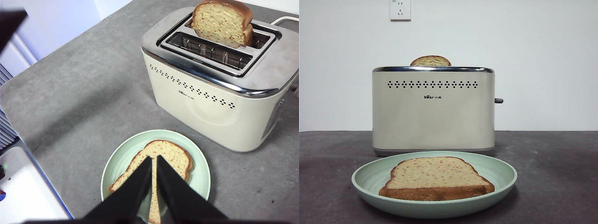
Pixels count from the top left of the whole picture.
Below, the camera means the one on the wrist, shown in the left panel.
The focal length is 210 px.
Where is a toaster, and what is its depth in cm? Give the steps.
Position in the image: (210, 100)
Edge pixels: (147, 72), (289, 87)
Span in pixels = sqrt((289 - 147)**2 + (87 - 72)**2) = 143 px
Actual span ~ 23.4 cm
Distance from the camera = focal length * actual span / span in pixels = 210 * 23.4 / 143 = 34.4 cm
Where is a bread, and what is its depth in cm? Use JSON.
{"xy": [173, 156], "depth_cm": 40.8}
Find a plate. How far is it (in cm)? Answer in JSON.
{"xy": [201, 175], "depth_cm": 39.0}
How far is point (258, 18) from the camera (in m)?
0.657
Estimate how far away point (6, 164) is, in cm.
51.1
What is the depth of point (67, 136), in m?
0.513
